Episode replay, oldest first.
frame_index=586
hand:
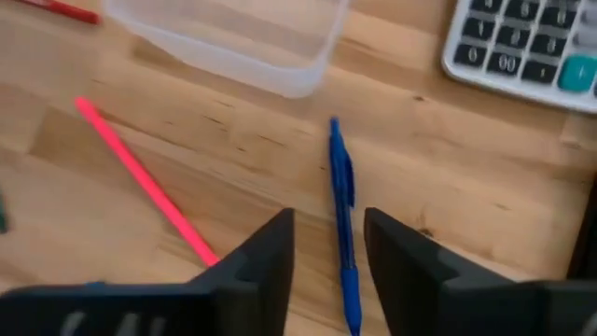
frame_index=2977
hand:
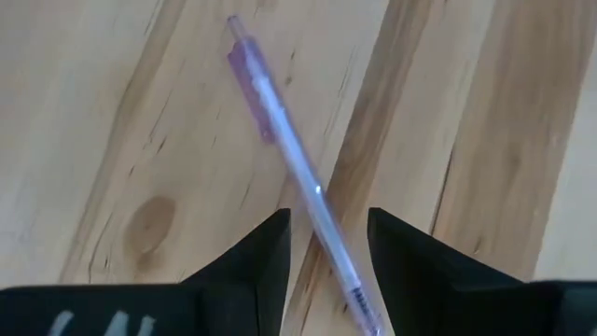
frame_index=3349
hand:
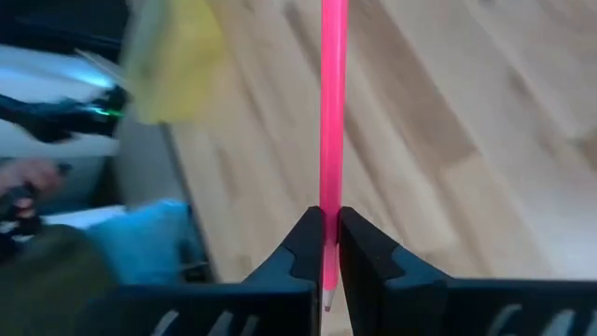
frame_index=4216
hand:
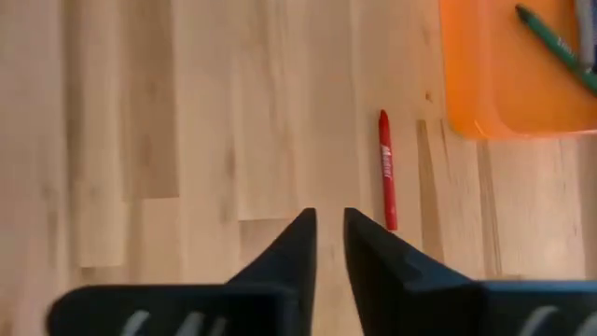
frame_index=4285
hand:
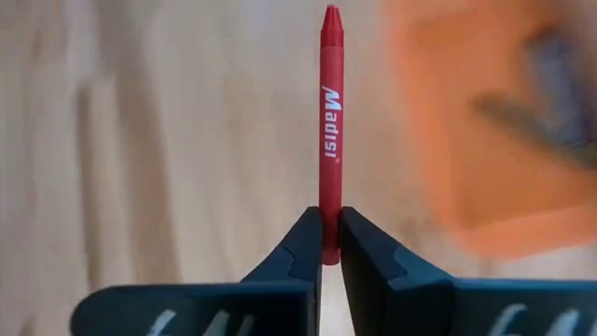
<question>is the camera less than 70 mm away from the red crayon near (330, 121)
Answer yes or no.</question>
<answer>no</answer>
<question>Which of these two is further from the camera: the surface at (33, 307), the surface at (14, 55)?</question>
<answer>the surface at (14, 55)</answer>
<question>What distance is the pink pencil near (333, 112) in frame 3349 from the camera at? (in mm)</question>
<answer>95 mm</answer>
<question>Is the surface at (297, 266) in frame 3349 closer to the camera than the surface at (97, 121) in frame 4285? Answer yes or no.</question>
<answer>yes</answer>
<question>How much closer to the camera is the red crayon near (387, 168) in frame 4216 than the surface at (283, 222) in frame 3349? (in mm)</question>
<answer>127 mm</answer>
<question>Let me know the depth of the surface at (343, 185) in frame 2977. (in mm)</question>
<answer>125 mm</answer>
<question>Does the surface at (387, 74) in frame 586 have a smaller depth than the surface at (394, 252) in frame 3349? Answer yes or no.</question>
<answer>no</answer>
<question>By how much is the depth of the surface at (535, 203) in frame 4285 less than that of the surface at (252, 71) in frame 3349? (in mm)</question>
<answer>164 mm</answer>
